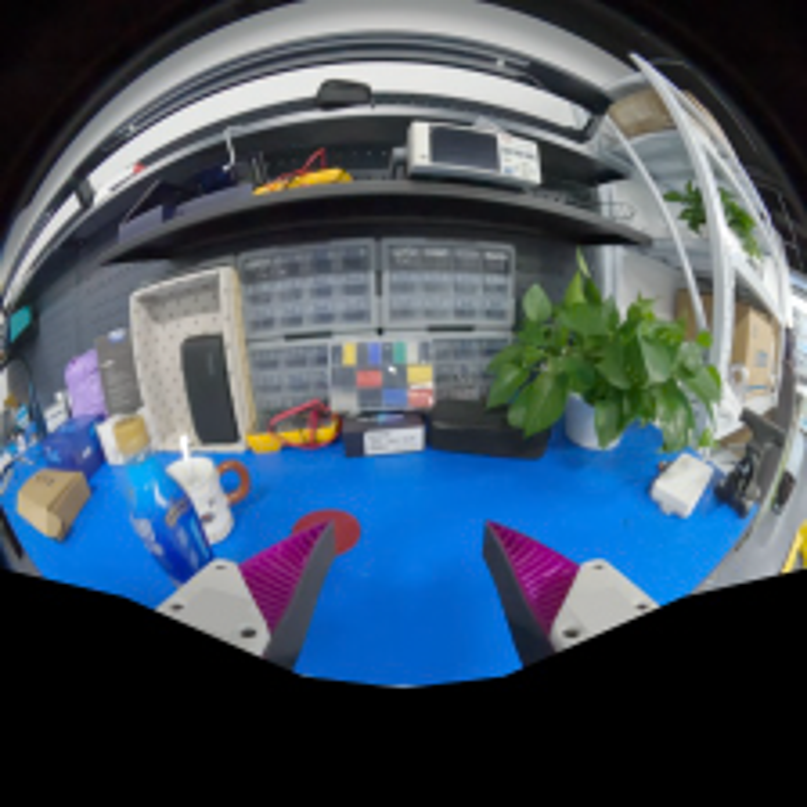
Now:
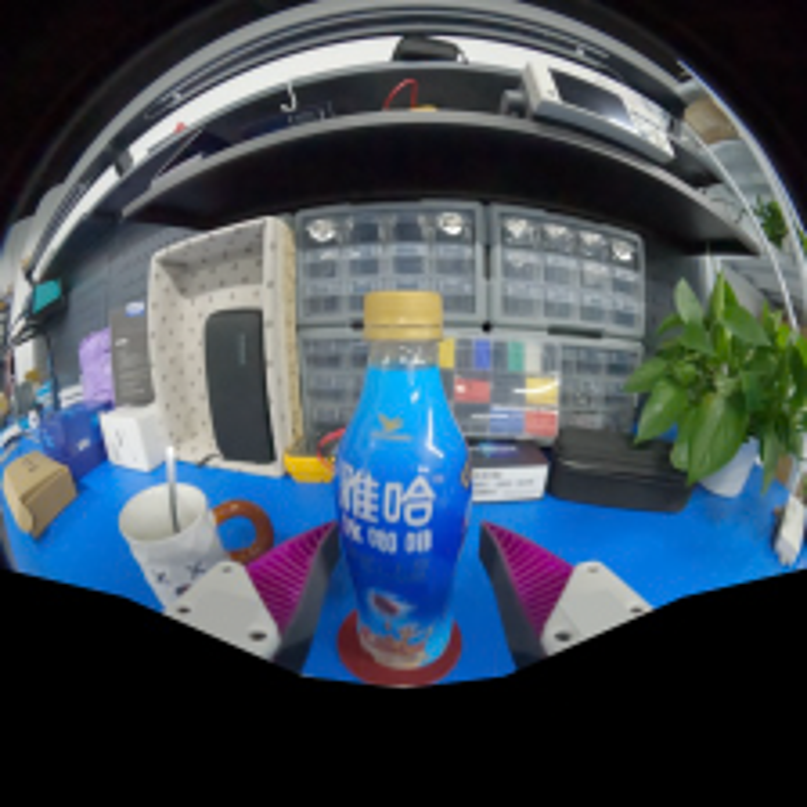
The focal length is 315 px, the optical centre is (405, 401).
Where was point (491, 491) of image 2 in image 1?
[384, 447]
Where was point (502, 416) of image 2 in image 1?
[392, 395]
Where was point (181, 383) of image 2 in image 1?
[161, 391]
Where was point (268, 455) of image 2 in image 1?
[233, 437]
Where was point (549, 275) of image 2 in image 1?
[427, 288]
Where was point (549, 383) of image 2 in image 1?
[424, 370]
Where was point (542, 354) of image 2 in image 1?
[419, 349]
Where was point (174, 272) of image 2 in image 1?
[148, 305]
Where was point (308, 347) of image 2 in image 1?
[254, 356]
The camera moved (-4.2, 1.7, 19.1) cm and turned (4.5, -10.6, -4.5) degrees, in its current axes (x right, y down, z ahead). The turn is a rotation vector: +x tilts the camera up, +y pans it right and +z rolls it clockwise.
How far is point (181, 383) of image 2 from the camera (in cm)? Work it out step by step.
Match in image 1: (161, 391)
Lens distortion: too large to triangulate
Depth ≈ 45.6 cm
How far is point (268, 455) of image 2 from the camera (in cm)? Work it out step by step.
Match in image 1: (233, 437)
Lens distortion: too large to triangulate
Depth ≈ 41.4 cm
